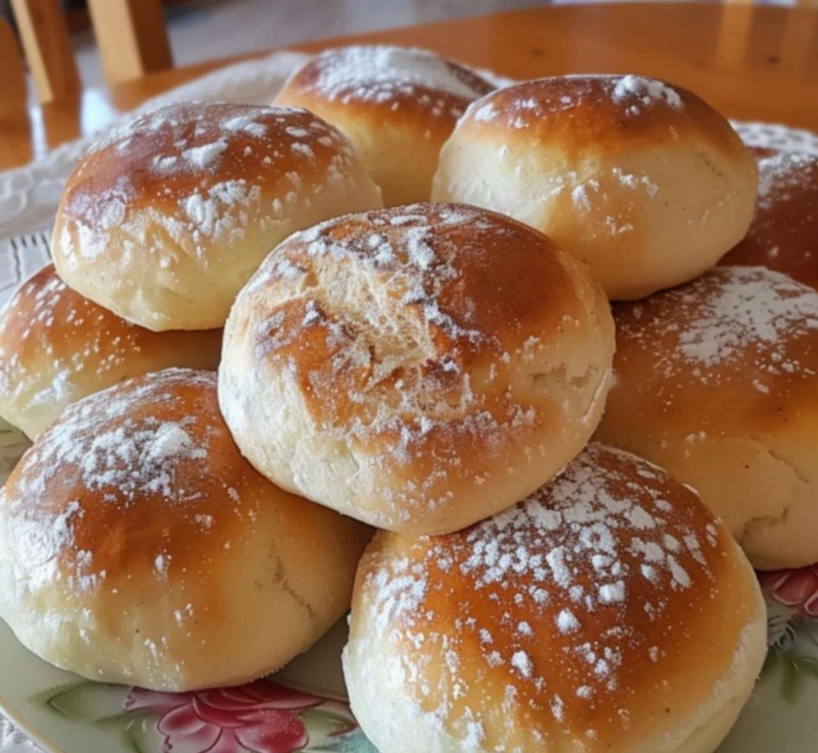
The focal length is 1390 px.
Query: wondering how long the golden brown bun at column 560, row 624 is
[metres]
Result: 0.084
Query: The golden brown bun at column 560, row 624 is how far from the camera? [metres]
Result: 0.273
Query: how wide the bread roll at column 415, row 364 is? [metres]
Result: 0.081
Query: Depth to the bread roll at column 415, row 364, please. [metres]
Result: 0.279
